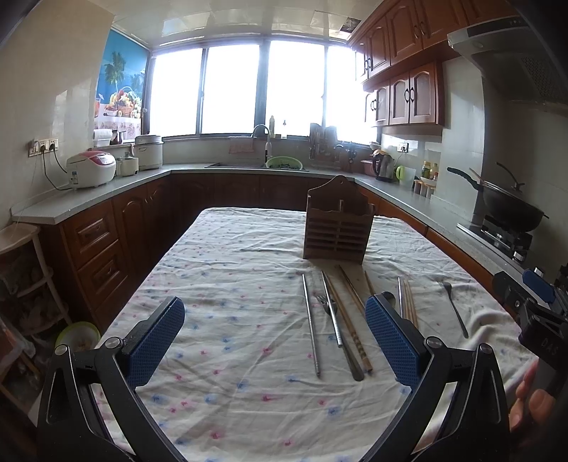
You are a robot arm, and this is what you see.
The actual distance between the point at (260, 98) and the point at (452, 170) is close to 193 centimetres.
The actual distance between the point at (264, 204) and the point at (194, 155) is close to 100 centimetres.
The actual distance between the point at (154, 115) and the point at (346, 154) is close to 213 centimetres.
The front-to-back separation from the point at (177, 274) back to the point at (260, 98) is 157 centimetres.
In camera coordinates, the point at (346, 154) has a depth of 182 centimetres.
